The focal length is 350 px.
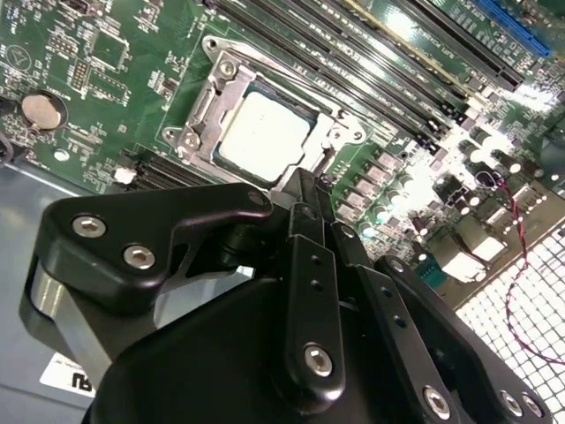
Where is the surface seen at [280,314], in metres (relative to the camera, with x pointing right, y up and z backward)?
(0.000, -0.022, -0.075)

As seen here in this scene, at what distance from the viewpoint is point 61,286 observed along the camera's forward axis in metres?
0.07

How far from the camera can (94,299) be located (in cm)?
6.8

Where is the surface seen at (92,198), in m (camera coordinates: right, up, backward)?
(-0.042, 0.003, -0.078)

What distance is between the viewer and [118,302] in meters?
0.07

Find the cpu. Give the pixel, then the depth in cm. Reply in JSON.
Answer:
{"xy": [263, 136], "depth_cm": 19.6}

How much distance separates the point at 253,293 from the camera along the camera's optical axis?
8.2 cm

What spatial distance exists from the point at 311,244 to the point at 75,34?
16.9 centimetres

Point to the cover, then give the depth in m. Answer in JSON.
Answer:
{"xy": [206, 100], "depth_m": 0.187}

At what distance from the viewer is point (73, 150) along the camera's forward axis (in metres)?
0.21

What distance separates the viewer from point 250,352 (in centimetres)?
6.7

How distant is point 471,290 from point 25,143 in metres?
0.29

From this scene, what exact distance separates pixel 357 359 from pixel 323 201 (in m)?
0.08

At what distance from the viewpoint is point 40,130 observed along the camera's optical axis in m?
0.20

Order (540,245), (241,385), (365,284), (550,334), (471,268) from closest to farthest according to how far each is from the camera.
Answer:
(241,385) → (365,284) → (550,334) → (540,245) → (471,268)

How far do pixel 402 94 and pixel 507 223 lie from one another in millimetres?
108

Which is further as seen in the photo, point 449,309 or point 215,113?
point 215,113

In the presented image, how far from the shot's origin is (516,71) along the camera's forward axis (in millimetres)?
184
